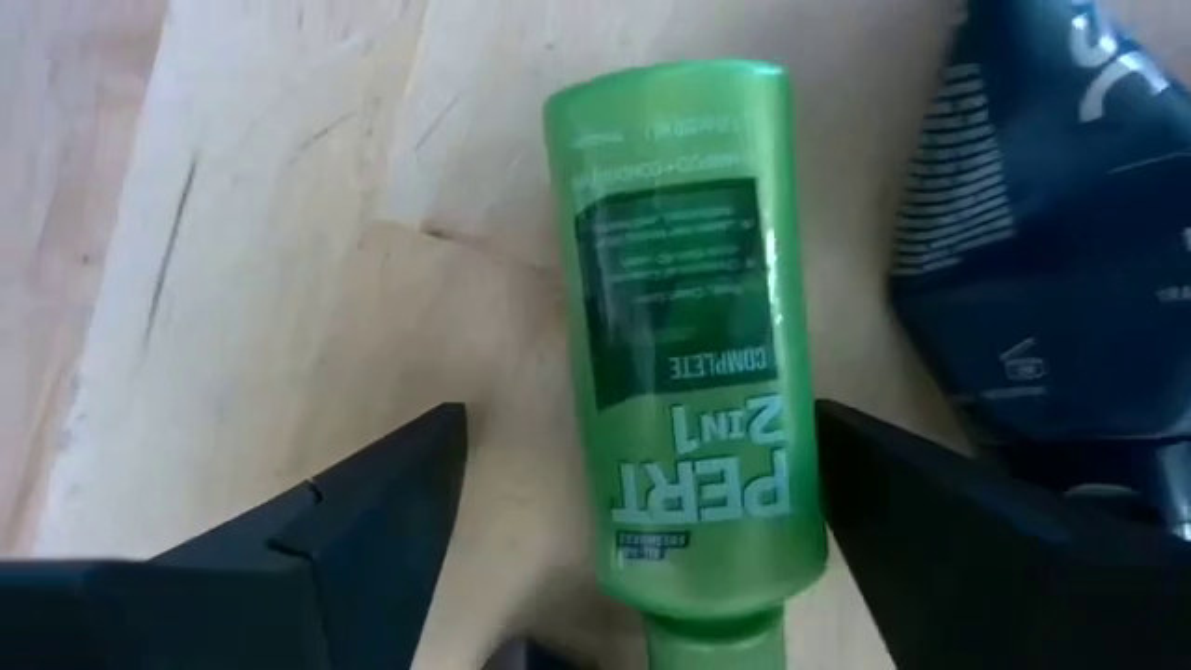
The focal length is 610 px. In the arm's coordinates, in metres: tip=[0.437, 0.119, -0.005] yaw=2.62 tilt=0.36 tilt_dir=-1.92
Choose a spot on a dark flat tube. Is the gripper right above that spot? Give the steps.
Dark flat tube: at (1061, 222)
Spot straight below the gripper: (651, 439)
Offset right in the image ≈ 0.058 m
Offset up in the image ≈ 0.035 m
Image right, in the arm's axes = (cos(yaw), sin(yaw)) = (cos(2.62), sin(2.62)) = (-0.867, 0.498)
Image up, in the arm's axes = (-sin(yaw), cos(yaw)) = (-0.498, -0.867)
Move = offset right × image right + offset up × image up = 0.058 × (-0.867, 0.498) + 0.035 × (-0.498, -0.867) = (-0.068, -0.001) m
Target = tip + move = (0.437, 0.119) + (-0.068, -0.001) = (0.369, 0.118) m
Length of the move = √((-0.068)² + (-0.001)²) = 0.068 m
Lined up (within 0.02 m)? 0.068 ≥ 0.02, so no
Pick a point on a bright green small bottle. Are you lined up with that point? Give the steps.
Bright green small bottle: at (689, 319)
Spot straight below the gripper: (651, 439)
Offset right in the image ≈ 0.004 m
Offset up in the image ≈ 0.021 m
Image right, in the arm's axes = (cos(yaw), sin(yaw)) = (cos(2.62), sin(2.62)) = (-0.867, 0.498)
Image up, in the arm's axes = (-sin(yaw), cos(yaw)) = (-0.498, -0.867)
Move = offset right × image right + offset up × image up = 0.004 × (-0.867, 0.498) + 0.021 × (-0.498, -0.867) = (-0.014, -0.016) m
Target = tip + move = (0.437, 0.119) + (-0.014, -0.016) = (0.423, 0.103) m
Length of the move = √((-0.014)² + (-0.016)²) = 0.021 m
Lined up (within 0.02 m)? 0.021 ≥ 0.02, so no
